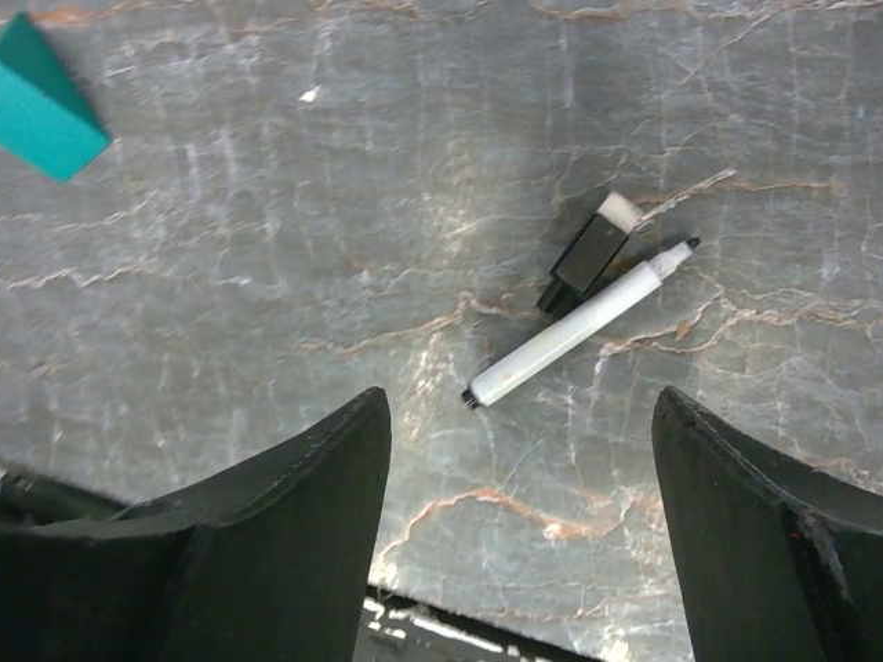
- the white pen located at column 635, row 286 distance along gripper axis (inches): 1.6
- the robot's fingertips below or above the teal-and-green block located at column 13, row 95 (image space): below
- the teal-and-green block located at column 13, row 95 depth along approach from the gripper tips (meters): 0.088
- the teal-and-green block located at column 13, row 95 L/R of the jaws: left
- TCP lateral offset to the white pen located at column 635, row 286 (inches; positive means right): 1.3
